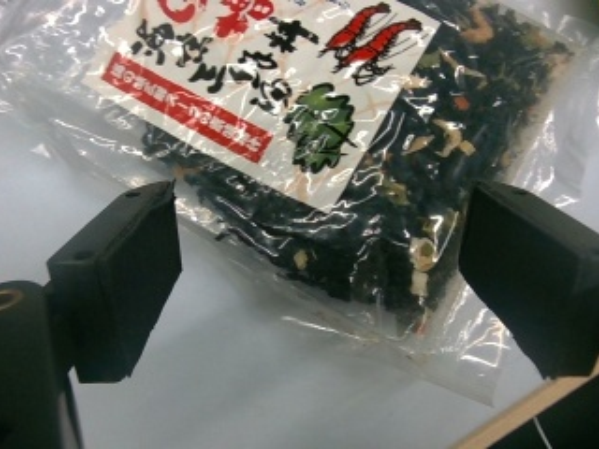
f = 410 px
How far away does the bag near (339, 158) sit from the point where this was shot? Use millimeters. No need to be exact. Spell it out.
One hundred fifty-four millimetres
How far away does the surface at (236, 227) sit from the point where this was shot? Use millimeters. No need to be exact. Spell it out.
One hundred fifty-five millimetres
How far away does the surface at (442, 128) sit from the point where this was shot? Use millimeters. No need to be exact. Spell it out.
One hundred fifty-eight millimetres
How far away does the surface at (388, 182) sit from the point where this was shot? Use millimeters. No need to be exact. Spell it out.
One hundred fifty-two millimetres
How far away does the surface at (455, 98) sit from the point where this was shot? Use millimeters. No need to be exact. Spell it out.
One hundred sixty-two millimetres
